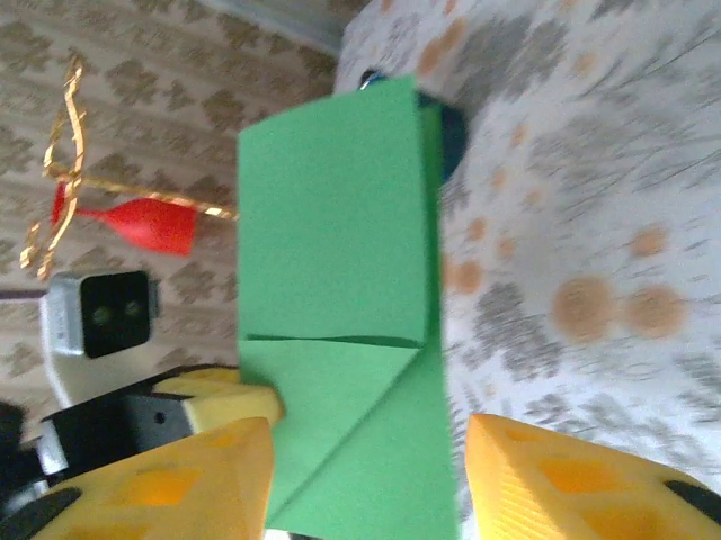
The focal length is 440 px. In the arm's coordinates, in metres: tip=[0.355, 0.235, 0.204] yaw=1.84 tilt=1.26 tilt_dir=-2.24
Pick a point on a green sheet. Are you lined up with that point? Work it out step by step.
Green sheet: at (364, 471)
Spot straight below the gripper: right of the image
Gap right in the image ≈ -0.090 m
Gap up in the image ≈ -0.005 m
Image right, in the arm's axes = (cos(yaw), sin(yaw)) = (cos(1.84), sin(1.84)) = (-0.266, 0.964)
Image up, in the arm's axes = (-sin(yaw), cos(yaw)) = (-0.964, -0.266)
Move = gap right × image right + gap up × image up = -0.090 × (-0.266, 0.964) + (-0.005) × (-0.964, -0.266) = (0.029, -0.085) m
New position = tip + move = (0.355, 0.235) + (0.029, -0.085) = (0.384, 0.150) m
Length of the move = √(0.029² + (-0.085)²) = 0.090 m
Lined up (within 0.02 m)? 0.090 ≥ 0.02, so no
